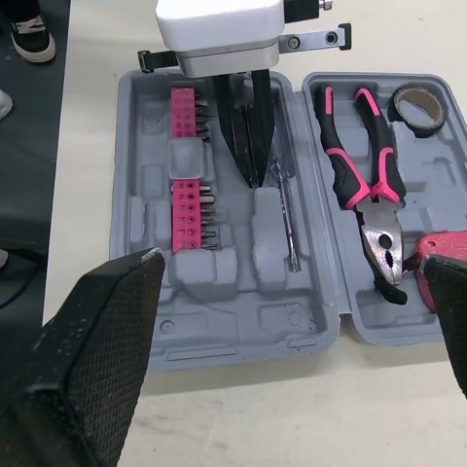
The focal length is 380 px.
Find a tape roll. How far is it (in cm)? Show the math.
Location: (414, 106)
Opposite edges: (393, 95), (442, 125)
Apparent size = sqrt((442 - 393)^2 + (125 - 95)^2) = 57 px
Actual size ≈ 4.3 cm
Depth = focal length * actual size / apparent size = 380 * 4.3 / 57 = 28.7 cm
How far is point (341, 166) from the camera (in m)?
0.251
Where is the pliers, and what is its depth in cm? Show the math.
Location: (376, 203)
Opposite edges: (338, 201), (403, 184)
Apparent size = sqrt((403 - 338)^2 + (201 - 184)^2) = 67 px
Actual size ≈ 4.6 cm
Depth = focal length * actual size / apparent size = 380 * 4.6 / 67 = 26.1 cm
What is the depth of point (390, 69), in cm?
32.3
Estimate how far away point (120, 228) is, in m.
0.217
